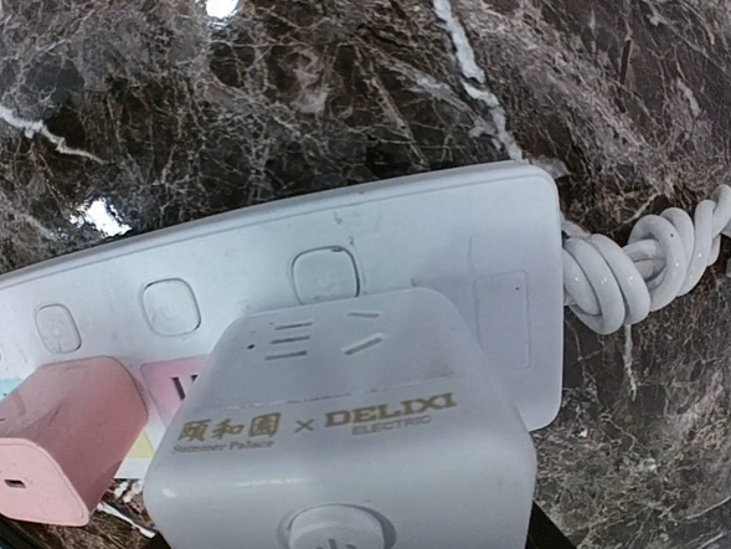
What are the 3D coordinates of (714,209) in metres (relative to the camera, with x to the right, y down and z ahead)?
(0.123, -0.023, 0.114)

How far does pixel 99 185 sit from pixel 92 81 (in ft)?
0.118

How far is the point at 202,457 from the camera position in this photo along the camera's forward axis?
5.1 cm

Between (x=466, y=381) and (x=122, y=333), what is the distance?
0.093 m

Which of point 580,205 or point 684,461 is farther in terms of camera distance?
point 684,461

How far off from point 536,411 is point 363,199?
0.261 ft

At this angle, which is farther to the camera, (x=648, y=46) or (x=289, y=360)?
(x=648, y=46)

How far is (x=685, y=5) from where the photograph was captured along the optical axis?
10.5 cm

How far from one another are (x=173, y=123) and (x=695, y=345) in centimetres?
21.9

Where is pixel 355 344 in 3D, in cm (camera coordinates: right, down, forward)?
(-0.2, 1.3, 7.8)

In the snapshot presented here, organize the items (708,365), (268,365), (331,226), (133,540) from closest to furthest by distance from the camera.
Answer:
(268,365)
(331,226)
(708,365)
(133,540)

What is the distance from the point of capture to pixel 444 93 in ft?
0.382

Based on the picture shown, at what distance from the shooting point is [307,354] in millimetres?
77

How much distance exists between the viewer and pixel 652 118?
0.387 ft

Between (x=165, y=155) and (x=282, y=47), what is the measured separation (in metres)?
0.049

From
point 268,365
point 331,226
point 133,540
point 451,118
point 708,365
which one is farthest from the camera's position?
point 133,540

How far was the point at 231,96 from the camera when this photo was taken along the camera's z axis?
0.115 m

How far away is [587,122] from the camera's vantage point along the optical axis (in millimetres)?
119

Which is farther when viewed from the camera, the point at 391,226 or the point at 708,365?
the point at 708,365

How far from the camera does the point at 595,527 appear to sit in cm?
17.5

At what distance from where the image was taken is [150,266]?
9.9cm

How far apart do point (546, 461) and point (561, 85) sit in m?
0.146

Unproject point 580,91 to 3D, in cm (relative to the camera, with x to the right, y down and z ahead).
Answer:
(6.9, -5.9, 11.6)
